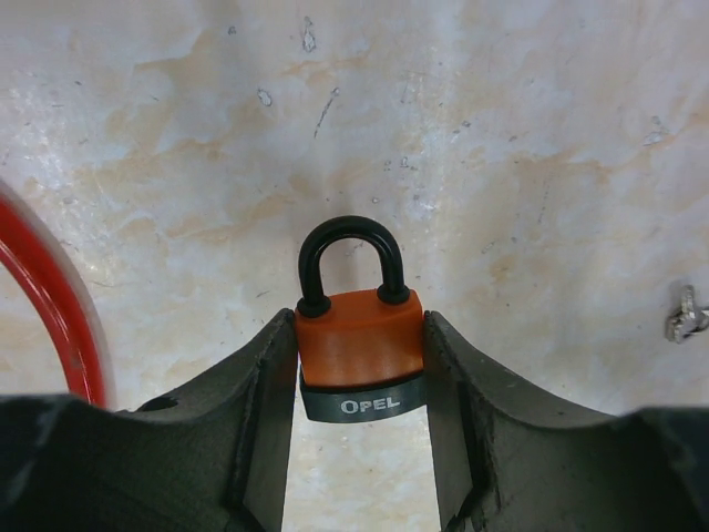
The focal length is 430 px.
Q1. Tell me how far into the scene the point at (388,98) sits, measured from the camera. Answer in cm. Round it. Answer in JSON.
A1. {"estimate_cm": 16}

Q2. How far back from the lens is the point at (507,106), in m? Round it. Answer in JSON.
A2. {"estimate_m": 0.17}

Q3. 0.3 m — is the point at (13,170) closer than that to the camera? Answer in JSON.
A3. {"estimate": true}

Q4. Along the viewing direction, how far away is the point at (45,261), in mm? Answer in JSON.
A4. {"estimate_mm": 159}

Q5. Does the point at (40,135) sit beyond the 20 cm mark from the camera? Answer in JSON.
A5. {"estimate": false}

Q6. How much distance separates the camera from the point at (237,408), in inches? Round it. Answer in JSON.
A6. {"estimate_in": 3}

